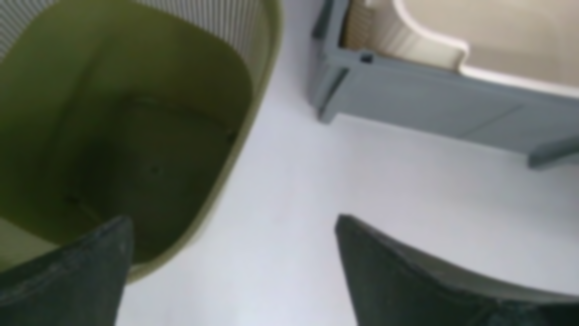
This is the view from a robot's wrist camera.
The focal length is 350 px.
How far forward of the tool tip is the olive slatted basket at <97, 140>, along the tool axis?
around 26.4 cm
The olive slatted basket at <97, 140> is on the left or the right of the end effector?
left
